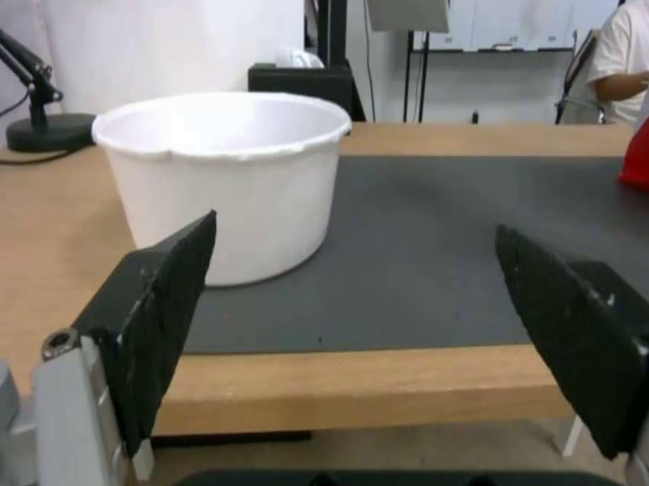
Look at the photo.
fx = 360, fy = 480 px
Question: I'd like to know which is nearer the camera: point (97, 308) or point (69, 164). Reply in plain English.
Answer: Point (97, 308) is in front.

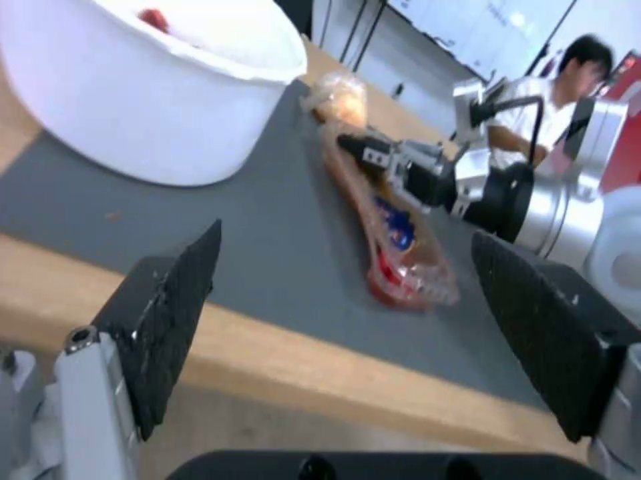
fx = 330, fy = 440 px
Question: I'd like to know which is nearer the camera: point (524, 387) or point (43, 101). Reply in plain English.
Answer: Point (43, 101) is in front.

